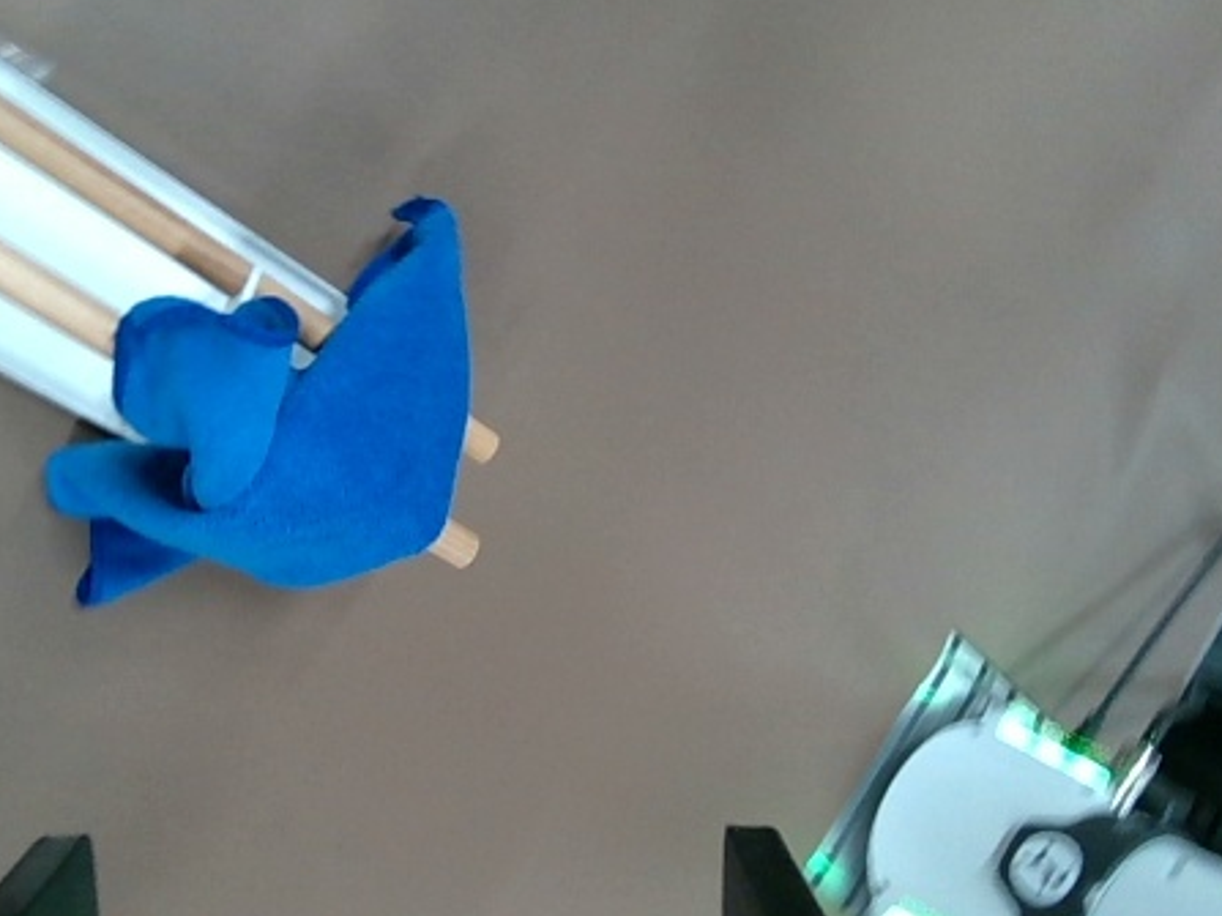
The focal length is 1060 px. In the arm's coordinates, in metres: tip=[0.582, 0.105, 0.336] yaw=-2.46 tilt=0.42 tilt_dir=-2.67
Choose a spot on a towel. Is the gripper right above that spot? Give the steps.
Towel: pixel (288, 477)
Going straight down, the gripper lands at: (187, 530)
Gap right in the picture ≈ 0.031 m
Gap up in the picture ≈ 0.020 m
Picture right, in the arm's axes = (cos(yaw), sin(yaw)) = (cos(-2.46), sin(-2.46)) = (-0.777, -0.630)
Picture up, in the arm's axes = (-sin(yaw), cos(yaw)) = (0.630, -0.777)
Move = gap right * picture right + gap up * picture up = 0.031 * (-0.777, -0.630) + 0.020 * (0.630, -0.777) = (-0.011, -0.035) m
New position = tip + move = (0.582, 0.105) + (-0.011, -0.035) = (0.571, 0.070) m
Distance to move = sqrt((-0.011)^2 + (-0.035)^2) = 0.037 m
Lined up (within 0.02 m)? 0.037 >= 0.02, so no
